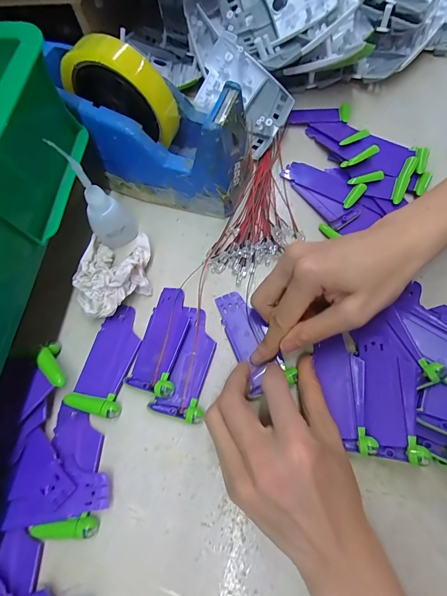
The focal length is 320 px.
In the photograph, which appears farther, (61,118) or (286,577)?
(61,118)

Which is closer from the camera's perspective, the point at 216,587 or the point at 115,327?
the point at 216,587

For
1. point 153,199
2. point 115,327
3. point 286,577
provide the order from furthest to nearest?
point 153,199, point 115,327, point 286,577

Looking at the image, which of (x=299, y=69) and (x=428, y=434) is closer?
(x=428, y=434)

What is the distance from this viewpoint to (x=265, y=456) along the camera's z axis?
17.4 centimetres

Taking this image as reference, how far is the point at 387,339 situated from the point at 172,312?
6.78 inches

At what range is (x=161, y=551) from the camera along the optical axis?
0.702 ft

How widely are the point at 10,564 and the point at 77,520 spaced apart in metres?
0.048

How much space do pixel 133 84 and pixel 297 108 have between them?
0.200 m

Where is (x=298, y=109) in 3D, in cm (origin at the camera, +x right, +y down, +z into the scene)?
(8.4, -21.2, 35.6)

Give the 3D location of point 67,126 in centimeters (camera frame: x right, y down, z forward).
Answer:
(-12.5, -13.8, 25.4)

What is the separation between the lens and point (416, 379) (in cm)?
22.6

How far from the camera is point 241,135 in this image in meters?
0.277

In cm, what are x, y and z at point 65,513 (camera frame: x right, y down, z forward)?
(-10.8, 14.7, 21.7)

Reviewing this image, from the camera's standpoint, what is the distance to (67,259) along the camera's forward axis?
32.4cm

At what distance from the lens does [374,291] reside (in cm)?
20.6

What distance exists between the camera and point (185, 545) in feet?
0.705

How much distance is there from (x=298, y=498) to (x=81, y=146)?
0.303 metres

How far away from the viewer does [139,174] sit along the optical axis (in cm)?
29.6

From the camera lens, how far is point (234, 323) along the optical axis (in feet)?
0.891

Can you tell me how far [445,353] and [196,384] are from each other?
0.186m

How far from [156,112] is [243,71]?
135mm

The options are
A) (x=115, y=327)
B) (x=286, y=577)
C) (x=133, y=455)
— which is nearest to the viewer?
(x=286, y=577)
